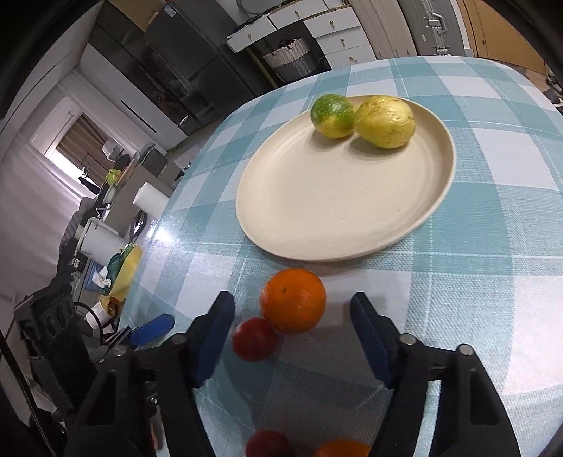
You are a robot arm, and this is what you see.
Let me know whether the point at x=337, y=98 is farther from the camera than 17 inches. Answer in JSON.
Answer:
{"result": false}
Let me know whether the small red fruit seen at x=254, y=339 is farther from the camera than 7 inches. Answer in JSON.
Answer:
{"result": false}
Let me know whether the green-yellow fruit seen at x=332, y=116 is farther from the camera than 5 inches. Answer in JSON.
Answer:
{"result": true}
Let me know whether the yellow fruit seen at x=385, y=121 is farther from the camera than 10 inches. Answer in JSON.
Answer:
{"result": false}
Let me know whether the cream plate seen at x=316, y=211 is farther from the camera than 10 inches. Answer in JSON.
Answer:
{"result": false}
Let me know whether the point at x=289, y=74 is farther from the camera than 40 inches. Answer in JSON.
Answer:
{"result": true}
